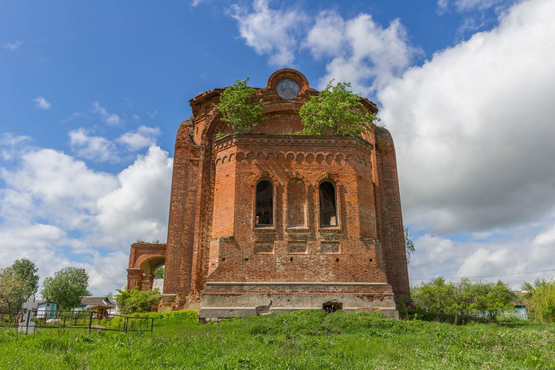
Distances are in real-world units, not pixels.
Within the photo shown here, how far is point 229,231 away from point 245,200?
1.39 metres

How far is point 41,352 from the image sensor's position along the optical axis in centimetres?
703

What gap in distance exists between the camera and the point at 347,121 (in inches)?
685

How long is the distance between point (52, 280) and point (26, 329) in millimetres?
31699

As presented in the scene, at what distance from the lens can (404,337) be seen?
9.44m

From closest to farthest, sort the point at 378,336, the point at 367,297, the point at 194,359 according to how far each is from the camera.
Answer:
the point at 194,359
the point at 378,336
the point at 367,297

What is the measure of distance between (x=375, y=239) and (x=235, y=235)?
5.64 m

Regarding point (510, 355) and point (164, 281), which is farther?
point (164, 281)

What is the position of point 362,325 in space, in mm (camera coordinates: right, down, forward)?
(2468, 4096, 11258)

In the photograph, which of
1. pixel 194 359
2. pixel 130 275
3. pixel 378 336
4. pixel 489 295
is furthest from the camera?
pixel 489 295

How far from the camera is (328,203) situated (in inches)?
712

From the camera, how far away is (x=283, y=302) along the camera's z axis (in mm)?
14023

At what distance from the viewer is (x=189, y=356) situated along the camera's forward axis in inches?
278

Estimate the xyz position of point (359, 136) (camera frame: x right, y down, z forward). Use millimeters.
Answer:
(3560, -2091, 16828)

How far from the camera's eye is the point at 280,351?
24.4ft

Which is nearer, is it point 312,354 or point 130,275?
point 312,354

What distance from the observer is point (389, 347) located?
8125mm

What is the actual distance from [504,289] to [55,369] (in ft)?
136

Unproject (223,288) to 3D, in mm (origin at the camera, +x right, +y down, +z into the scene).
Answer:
(-1964, 3758, 14008)

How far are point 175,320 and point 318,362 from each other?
955 cm

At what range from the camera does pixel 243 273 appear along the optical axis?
47.3 feet

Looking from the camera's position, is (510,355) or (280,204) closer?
(510,355)

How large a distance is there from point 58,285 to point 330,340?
35241 millimetres
